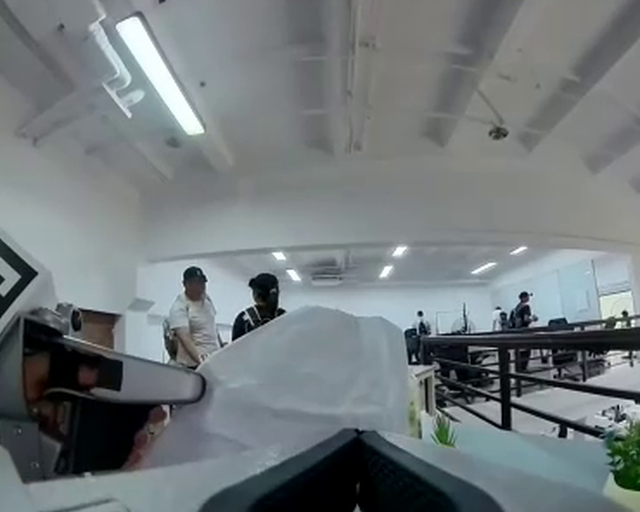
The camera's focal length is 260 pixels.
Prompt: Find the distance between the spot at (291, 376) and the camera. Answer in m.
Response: 0.20 m

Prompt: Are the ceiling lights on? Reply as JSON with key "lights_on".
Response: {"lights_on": true}

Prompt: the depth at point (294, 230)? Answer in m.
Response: 3.18 m

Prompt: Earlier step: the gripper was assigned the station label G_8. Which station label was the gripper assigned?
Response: It was G_8.

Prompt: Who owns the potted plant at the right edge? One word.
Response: Unknown

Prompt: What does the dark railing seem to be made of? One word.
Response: Metal

